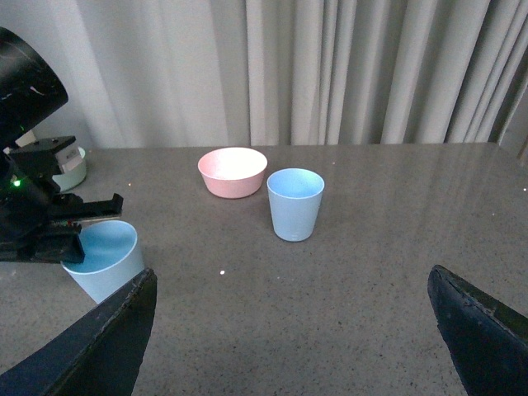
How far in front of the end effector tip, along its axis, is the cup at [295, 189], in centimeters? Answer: The cup at [295, 189] lies ahead of the gripper tips, along the gripper axis, by 35.2 centimeters.
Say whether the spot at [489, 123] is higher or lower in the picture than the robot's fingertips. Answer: In the picture, the spot at [489, 123] appears higher than the robot's fingertips.
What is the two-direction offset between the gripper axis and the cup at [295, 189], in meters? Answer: In the gripper frame, pointing the fingers straight at the cup at [295, 189] calls for a shift of 0.037 meters to the right and 0.157 meters down.
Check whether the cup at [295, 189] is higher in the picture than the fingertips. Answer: Yes.
